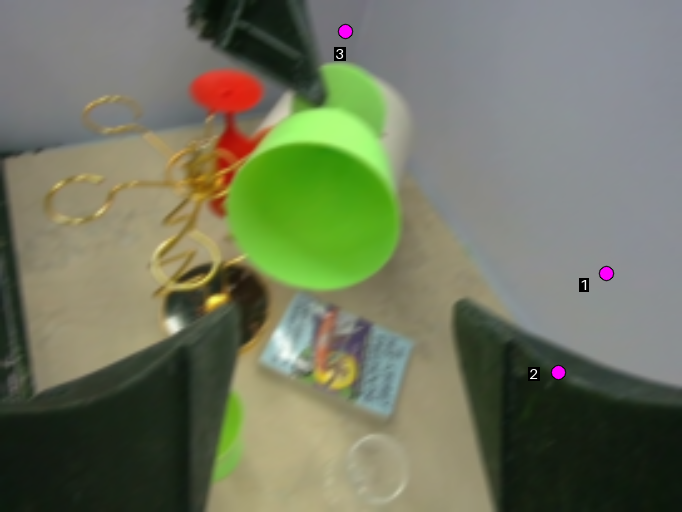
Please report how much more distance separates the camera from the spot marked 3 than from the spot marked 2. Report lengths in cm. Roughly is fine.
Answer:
80
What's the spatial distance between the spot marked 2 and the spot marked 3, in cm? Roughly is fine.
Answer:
95
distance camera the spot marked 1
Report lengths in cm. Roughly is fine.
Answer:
59
